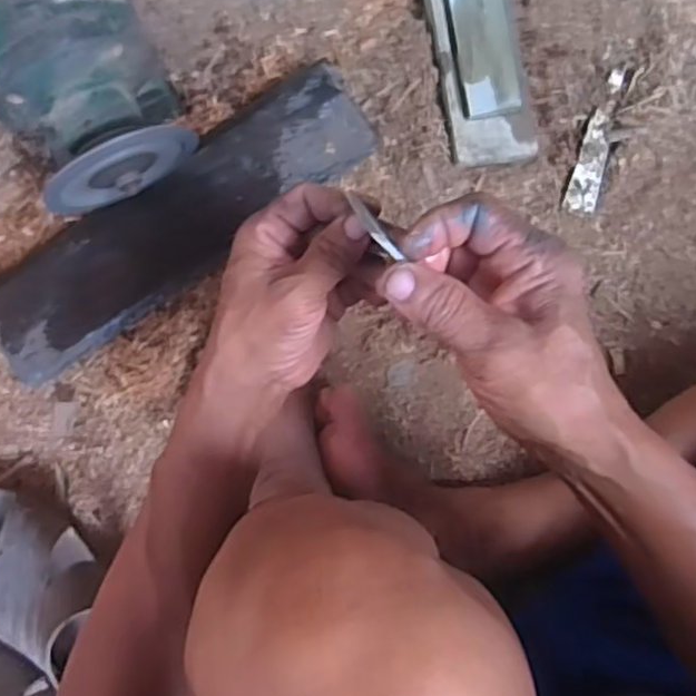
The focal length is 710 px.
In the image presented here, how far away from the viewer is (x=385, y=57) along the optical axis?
26.09 inches

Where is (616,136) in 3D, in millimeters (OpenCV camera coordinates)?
(260, -210, 684)

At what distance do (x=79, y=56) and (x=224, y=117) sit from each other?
18.8 cm

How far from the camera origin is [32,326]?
61.2cm

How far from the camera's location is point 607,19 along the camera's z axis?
69.4cm

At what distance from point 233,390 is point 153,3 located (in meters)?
0.445

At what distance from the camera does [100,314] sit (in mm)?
622

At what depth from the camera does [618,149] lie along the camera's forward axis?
68.4 cm

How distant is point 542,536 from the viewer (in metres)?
0.618

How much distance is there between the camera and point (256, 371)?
0.403m

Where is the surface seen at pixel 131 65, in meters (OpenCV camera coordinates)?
(-0.161, -0.212, 0.504)

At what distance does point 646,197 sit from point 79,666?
0.611 meters

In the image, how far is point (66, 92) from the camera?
0.485 meters

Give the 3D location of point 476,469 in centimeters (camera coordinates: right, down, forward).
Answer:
(11.7, 10.7, 68.6)

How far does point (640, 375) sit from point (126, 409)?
0.478 meters

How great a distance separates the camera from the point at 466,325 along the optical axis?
320 millimetres
